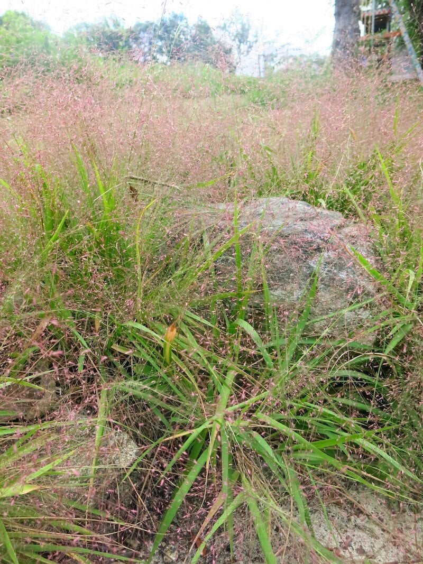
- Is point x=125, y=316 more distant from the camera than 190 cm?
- No.
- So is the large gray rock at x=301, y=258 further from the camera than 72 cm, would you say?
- Yes.
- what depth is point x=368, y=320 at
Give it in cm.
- 136 cm.
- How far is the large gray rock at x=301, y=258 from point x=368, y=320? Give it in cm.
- 28 cm.
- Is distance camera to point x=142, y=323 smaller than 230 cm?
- Yes.
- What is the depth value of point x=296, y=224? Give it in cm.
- 153 cm.
